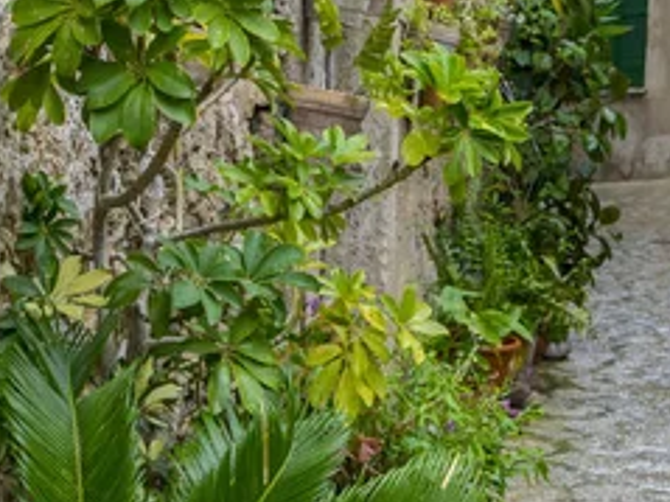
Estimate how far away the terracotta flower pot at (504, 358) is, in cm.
662.1
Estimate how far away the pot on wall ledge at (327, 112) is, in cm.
453.9
